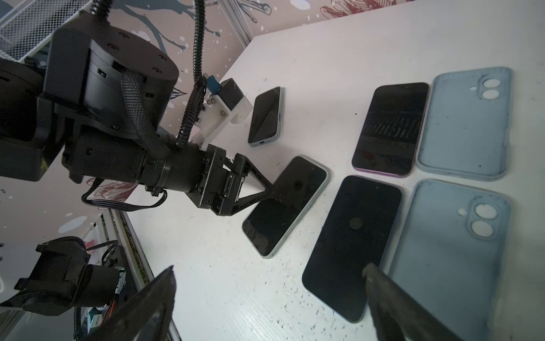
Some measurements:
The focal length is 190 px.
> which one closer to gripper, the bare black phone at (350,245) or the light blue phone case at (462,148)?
bare black phone
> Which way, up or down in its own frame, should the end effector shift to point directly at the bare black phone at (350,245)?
down
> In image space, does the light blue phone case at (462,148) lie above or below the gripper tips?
above
